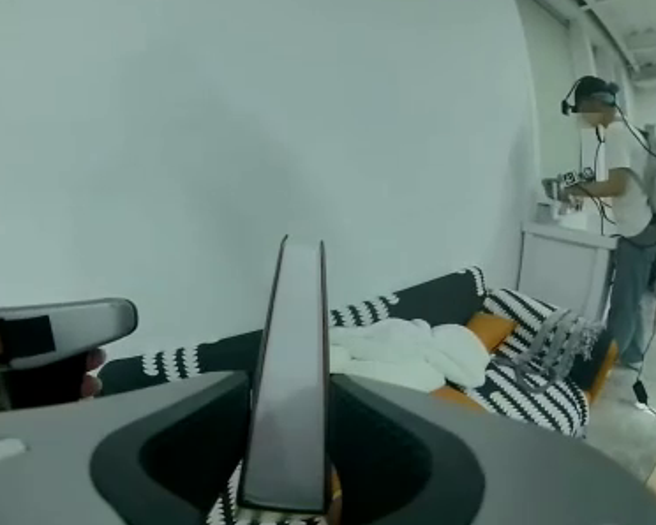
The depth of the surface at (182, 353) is 717 millimetres.
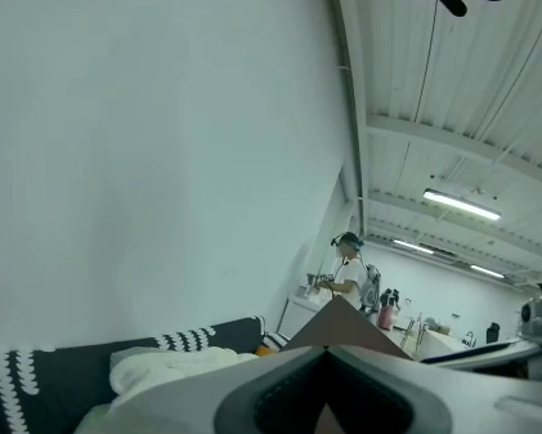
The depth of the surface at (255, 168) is 938 millimetres.
